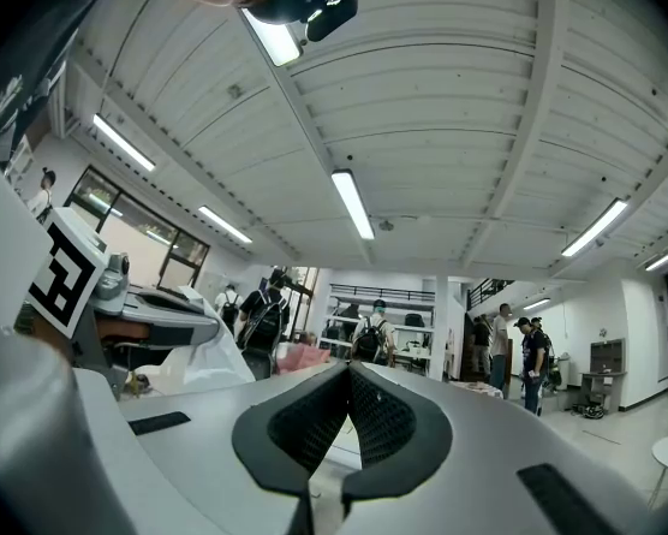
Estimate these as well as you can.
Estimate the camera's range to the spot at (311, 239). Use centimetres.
377.8 centimetres
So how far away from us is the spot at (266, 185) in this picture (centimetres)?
245.8 centimetres
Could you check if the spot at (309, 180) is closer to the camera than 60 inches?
No
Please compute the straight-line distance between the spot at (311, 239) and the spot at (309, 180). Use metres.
1.648 metres
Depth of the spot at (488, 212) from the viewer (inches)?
69.3 inches
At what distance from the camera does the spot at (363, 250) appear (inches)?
130.4 inches
